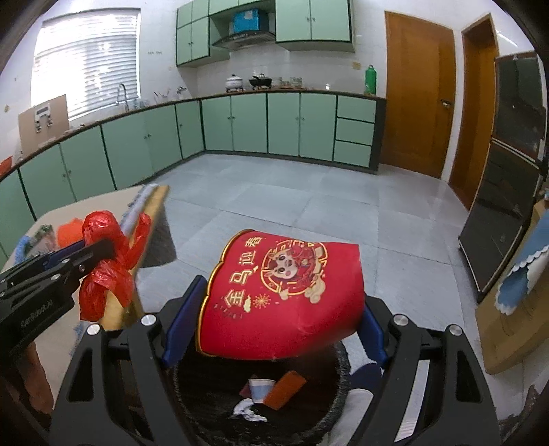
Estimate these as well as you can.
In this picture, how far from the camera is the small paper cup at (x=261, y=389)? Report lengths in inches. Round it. 17 in.
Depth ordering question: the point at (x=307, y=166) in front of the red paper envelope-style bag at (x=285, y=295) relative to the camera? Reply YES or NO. NO.
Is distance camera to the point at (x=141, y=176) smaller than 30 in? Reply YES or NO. NO.
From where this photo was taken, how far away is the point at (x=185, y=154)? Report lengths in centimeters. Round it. 224 cm.
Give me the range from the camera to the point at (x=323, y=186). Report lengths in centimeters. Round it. 162 cm.
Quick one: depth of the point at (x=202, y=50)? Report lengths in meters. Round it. 1.83 m.
